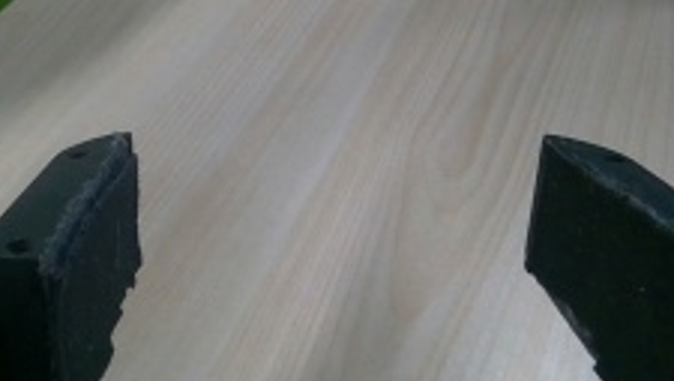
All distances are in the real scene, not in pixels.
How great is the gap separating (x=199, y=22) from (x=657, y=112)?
0.163 m

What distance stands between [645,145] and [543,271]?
0.132 meters

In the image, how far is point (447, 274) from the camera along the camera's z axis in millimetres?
184

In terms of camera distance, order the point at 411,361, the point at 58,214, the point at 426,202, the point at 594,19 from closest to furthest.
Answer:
the point at 58,214 → the point at 411,361 → the point at 426,202 → the point at 594,19

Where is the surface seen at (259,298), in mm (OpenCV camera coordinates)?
(-21, 28, 173)

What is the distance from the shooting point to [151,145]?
0.197 meters

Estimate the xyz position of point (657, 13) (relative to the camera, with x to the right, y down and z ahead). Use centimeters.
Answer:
(12.6, -7.0, 26.4)

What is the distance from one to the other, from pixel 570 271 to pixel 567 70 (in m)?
0.157

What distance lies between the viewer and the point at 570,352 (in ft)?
0.575

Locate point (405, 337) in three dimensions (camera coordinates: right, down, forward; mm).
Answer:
(17, 37, 172)

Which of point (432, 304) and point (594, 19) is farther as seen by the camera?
point (594, 19)

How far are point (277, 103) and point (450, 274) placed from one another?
0.078m

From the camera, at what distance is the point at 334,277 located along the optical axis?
0.589ft

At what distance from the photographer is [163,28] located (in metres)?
0.228

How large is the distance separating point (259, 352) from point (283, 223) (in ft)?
0.125

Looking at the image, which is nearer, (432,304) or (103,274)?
(103,274)

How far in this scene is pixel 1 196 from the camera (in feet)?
0.591

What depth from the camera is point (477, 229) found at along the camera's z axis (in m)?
0.194

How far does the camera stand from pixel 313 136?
0.678 feet

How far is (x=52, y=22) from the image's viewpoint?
0.223 m

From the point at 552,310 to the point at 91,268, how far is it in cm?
13.7

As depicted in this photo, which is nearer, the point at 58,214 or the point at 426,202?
the point at 58,214

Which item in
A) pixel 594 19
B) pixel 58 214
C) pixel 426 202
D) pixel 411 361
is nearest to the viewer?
pixel 58 214
